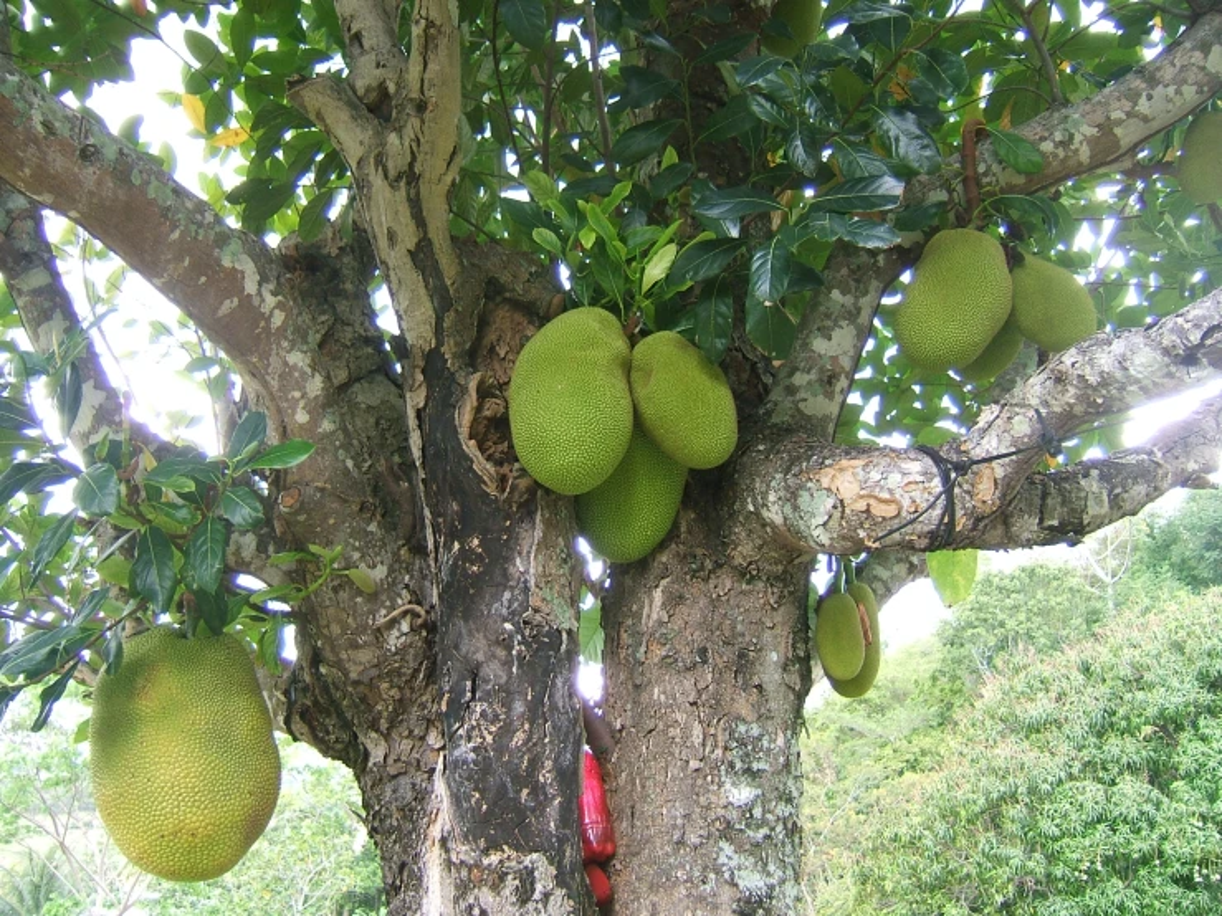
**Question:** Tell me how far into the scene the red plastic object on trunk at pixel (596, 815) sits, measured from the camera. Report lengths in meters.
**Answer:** I'd estimate 2.55 m.

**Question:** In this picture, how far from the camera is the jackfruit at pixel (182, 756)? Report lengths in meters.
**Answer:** Estimated at 2.43 m.

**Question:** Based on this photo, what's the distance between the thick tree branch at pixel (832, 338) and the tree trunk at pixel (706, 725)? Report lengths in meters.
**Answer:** I get 0.81 m.

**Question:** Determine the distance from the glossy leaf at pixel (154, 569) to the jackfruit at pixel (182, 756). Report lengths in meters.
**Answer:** About 0.34 m.

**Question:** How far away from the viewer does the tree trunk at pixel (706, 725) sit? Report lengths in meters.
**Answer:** Estimated at 2.55 m.

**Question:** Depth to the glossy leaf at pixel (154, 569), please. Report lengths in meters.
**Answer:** Close to 2.33 m.

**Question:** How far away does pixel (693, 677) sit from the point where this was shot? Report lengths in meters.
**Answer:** I'd say 2.59 m.

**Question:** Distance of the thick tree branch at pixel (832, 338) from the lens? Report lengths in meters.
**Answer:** The camera is 2.81 m from the thick tree branch at pixel (832, 338).

